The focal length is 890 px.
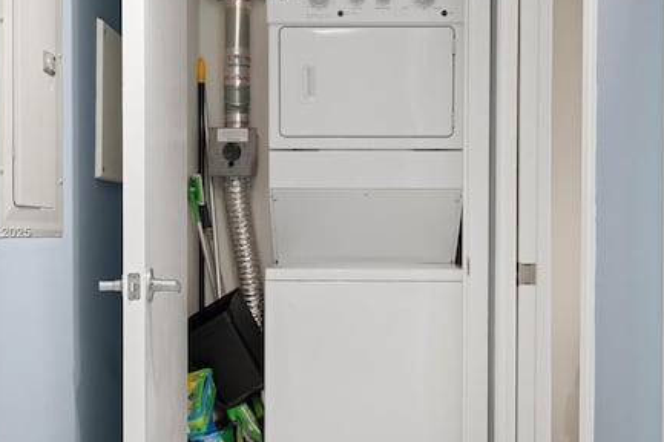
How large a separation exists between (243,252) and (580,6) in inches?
64.2

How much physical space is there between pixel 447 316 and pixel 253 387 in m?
0.72

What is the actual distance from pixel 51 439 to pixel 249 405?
50.2 inches

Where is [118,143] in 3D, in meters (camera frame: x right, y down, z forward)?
(-0.57, -0.21, 2.37)

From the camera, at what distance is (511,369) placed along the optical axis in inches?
87.1

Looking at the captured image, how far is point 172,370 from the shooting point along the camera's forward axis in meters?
2.13

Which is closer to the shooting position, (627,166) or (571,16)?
(627,166)

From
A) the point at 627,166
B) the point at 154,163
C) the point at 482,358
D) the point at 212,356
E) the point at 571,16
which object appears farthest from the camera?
the point at 571,16

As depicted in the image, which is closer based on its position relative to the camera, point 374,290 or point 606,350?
point 606,350

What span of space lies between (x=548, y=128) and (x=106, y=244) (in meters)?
1.16

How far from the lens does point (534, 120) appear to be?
2183 millimetres

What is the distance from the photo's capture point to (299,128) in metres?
2.83

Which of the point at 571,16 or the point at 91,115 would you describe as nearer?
the point at 91,115

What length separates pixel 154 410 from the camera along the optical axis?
1.87 meters

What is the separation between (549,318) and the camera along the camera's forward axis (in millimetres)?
2189

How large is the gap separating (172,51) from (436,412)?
52.0 inches

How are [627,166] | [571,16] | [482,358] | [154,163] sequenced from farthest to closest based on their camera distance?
[571,16] > [482,358] > [154,163] > [627,166]

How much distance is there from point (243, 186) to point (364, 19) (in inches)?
31.0

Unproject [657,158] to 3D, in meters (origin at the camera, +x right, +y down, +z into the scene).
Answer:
(0.40, -0.08, 1.10)

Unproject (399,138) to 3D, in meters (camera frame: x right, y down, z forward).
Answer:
(0.21, -0.26, 2.80)

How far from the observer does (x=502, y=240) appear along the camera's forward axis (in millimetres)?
2224

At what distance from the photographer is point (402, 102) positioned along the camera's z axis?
2802 millimetres

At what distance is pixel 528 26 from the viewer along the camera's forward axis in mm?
2161
